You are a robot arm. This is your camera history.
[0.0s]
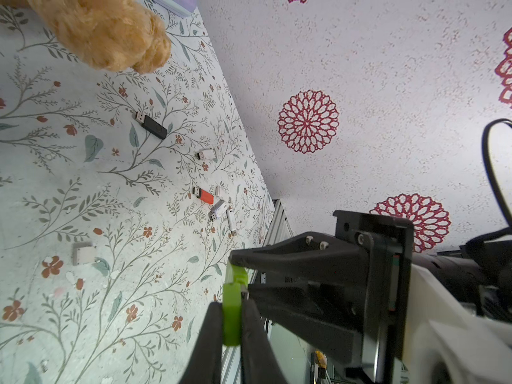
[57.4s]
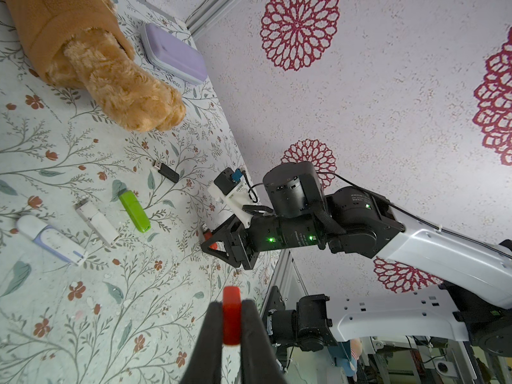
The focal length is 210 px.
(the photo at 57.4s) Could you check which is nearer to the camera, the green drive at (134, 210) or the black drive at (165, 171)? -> The green drive.
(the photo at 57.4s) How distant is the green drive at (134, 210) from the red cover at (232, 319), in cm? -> 26.8 centimetres.
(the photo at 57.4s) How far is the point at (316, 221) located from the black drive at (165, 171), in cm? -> 26.4 centimetres.
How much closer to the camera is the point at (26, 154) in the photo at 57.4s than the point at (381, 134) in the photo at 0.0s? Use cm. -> 43.7 centimetres.
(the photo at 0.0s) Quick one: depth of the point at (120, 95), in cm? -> 28.5 centimetres.
